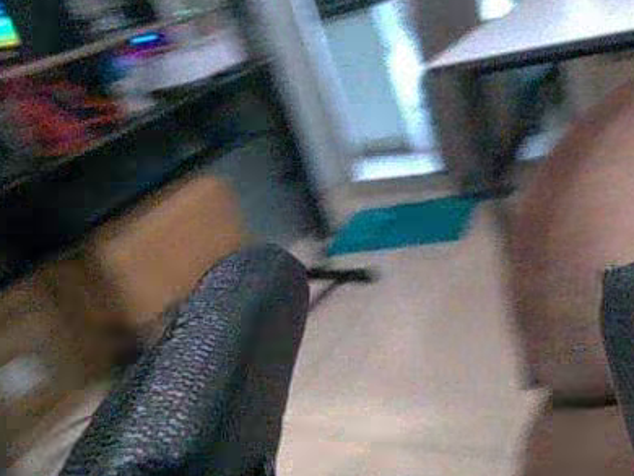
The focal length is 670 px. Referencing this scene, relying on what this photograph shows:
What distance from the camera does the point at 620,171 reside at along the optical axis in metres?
0.714

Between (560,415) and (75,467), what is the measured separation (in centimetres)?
80.0

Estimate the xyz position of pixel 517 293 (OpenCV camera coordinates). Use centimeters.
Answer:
(23.2, 6.4, 73.8)

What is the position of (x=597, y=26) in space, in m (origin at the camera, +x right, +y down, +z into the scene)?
(0.436, -0.330, 0.973)

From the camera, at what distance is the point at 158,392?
0.218 feet

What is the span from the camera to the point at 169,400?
0.066m

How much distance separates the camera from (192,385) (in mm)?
67

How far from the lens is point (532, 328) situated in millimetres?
733

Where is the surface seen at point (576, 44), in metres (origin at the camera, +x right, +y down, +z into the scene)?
(0.386, -0.289, 0.938)

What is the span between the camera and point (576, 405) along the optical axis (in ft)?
2.487

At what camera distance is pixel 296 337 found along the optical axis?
3.84 inches

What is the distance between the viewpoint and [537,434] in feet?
2.552

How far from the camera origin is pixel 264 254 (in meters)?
0.095
